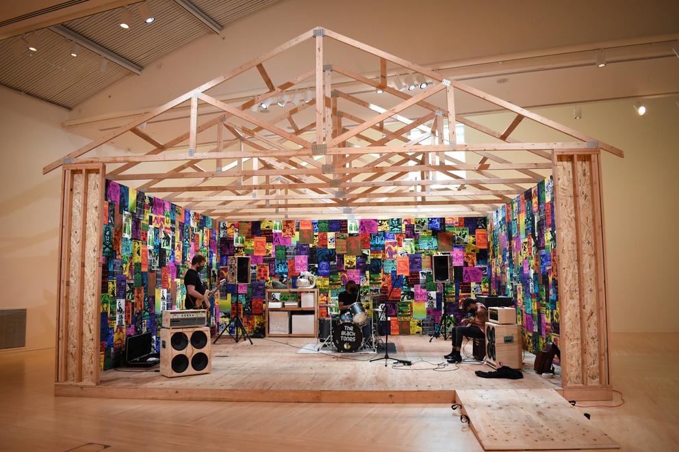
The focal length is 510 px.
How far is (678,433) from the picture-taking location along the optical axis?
15.3 ft

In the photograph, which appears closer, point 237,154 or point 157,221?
point 237,154

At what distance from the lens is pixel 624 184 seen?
13.0m

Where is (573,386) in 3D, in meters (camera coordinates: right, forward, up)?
(2.67, 5.86, -1.84)

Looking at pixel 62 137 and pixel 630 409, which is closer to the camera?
pixel 630 409

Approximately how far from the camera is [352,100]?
26.5 ft

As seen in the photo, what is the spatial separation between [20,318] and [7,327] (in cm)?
26

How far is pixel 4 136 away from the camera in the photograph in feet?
32.6

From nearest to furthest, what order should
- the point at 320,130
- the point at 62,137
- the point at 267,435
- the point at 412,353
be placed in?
the point at 267,435, the point at 320,130, the point at 412,353, the point at 62,137

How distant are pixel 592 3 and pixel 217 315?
9.54 meters

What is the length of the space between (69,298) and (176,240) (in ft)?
11.4

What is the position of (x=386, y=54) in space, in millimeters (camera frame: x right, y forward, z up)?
(581, 6359, 2129)

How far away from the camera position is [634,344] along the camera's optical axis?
1030 cm

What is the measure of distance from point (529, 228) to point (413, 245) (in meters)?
3.55

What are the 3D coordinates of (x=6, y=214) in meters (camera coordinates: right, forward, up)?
(-6.44, 9.93, 0.23)

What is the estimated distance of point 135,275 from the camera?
27.3ft

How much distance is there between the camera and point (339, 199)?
31.2 ft

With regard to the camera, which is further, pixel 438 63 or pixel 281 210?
pixel 281 210

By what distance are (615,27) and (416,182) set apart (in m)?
3.92

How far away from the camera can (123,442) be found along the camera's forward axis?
14.9 feet

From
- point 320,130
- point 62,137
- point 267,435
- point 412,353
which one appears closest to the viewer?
point 267,435

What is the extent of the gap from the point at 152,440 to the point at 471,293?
26.9 feet

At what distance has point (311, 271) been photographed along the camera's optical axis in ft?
38.6
